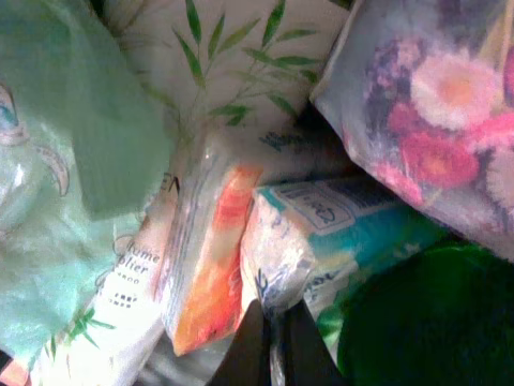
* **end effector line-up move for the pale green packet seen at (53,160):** Left by 5 centimeters and up by 5 centimeters.
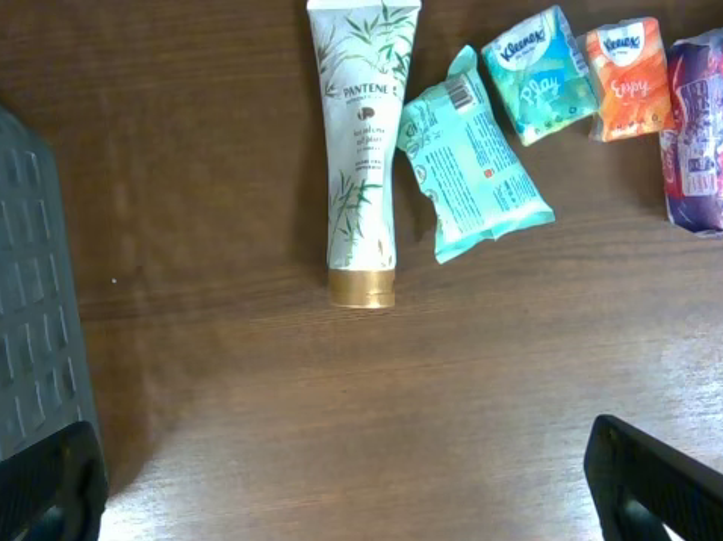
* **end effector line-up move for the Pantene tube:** Right by 1 centimeter and up by 7 centimeters.
